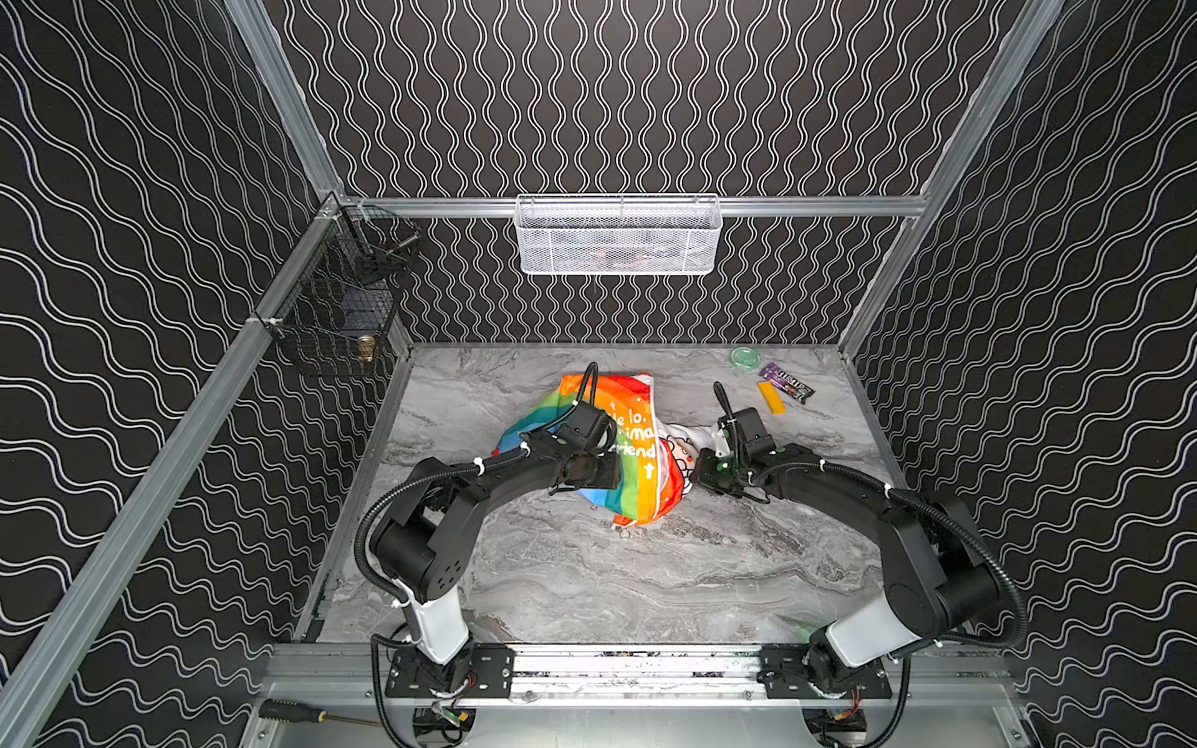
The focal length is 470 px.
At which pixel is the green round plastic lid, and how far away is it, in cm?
(744, 356), 118.2 cm
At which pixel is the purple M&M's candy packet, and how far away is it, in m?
(783, 379), 1.134 m
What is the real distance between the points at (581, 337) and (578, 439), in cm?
55.9
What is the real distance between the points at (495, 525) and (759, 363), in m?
0.742
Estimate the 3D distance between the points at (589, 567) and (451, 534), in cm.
44.7
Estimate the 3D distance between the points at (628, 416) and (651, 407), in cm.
5.3
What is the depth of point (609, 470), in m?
0.834
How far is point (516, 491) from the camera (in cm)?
59.5
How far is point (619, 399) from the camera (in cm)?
97.8
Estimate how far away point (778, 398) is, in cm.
110.4
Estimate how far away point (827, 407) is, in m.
1.097
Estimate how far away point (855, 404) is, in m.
1.107
